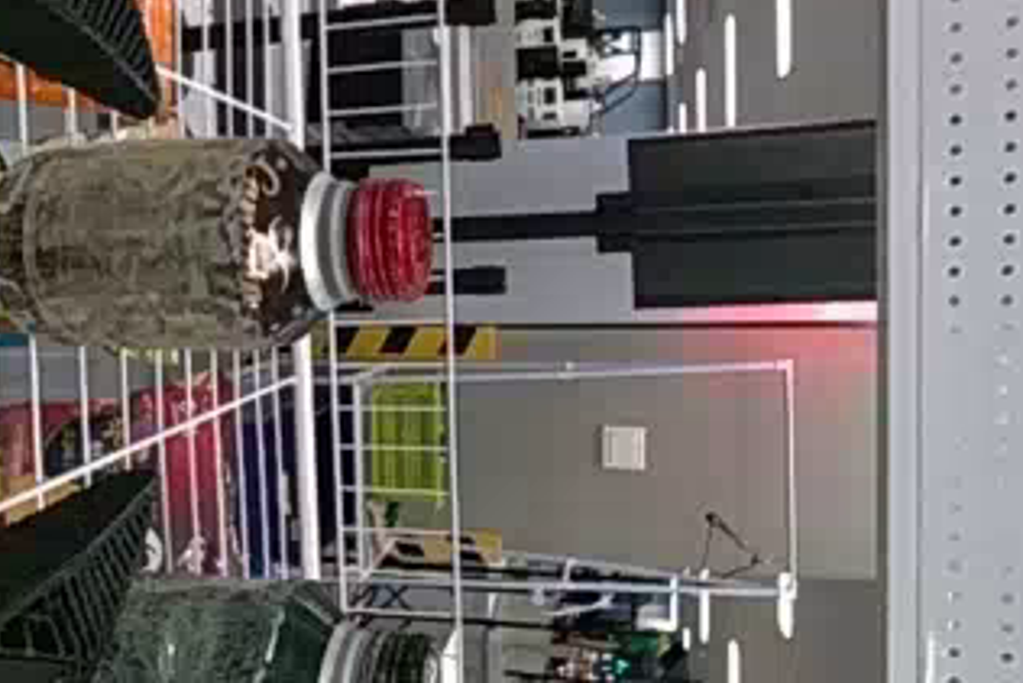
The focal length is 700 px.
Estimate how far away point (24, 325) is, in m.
0.214
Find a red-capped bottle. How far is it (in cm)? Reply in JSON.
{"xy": [173, 244], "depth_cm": 19.1}
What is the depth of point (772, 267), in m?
1.295
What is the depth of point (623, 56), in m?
7.866
